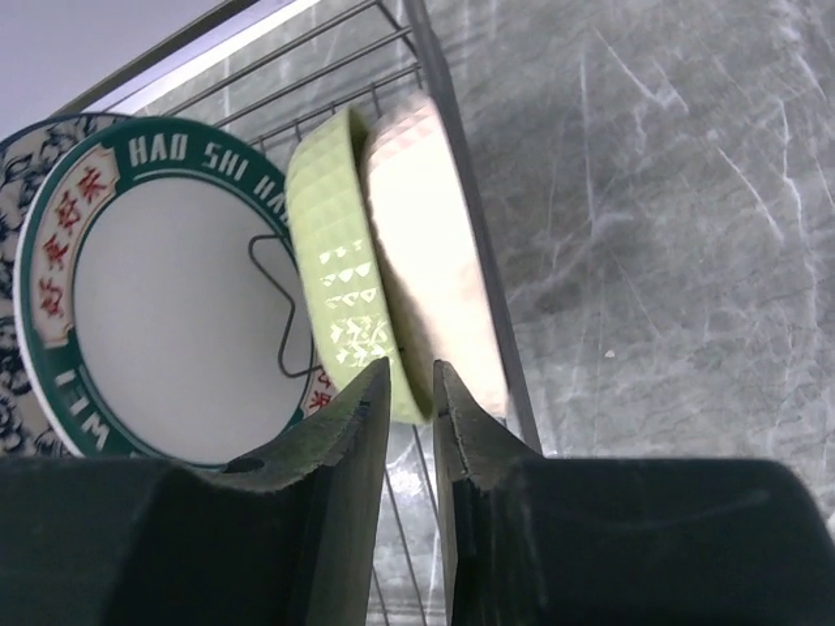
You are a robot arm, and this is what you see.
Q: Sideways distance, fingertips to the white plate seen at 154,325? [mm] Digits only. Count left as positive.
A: 120
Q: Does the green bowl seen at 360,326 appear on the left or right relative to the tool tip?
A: left
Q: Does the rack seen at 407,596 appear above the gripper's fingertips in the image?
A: no
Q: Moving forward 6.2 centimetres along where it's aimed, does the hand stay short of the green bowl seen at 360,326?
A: no
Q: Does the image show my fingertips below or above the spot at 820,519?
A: above
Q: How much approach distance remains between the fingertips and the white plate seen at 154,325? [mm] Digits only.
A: 62
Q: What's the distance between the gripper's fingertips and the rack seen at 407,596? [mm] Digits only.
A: 292
